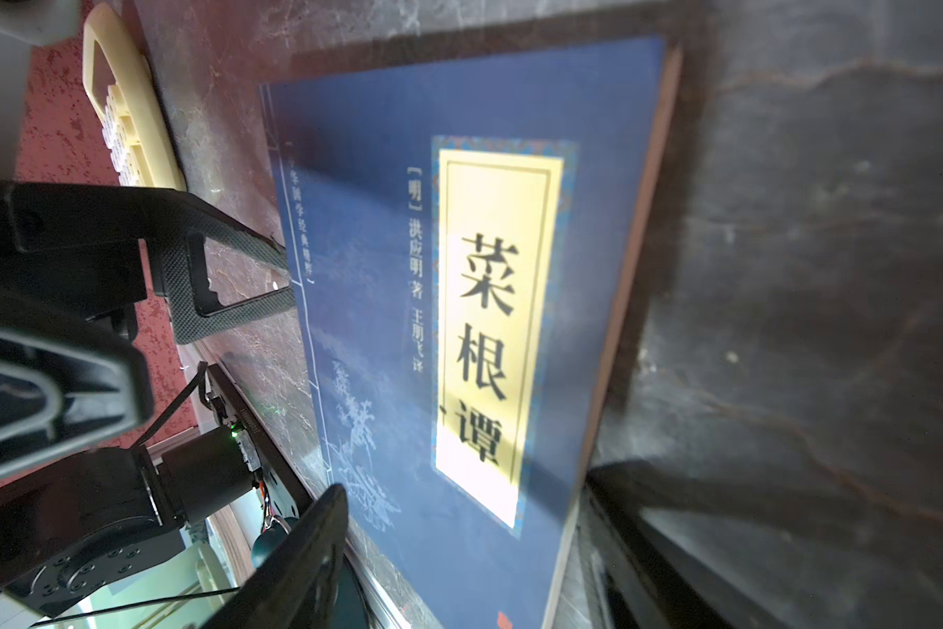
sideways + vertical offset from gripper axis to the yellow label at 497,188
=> Go 8 millimeters right and 76 millimeters up.
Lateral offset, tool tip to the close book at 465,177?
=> 1 millimeter to the right.
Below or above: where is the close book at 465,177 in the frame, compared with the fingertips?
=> The close book at 465,177 appears above the fingertips in the frame.
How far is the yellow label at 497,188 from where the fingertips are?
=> 77 millimeters.
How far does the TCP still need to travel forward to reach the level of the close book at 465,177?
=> 20 millimeters.
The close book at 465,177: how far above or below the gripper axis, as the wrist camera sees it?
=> 77 millimeters up.
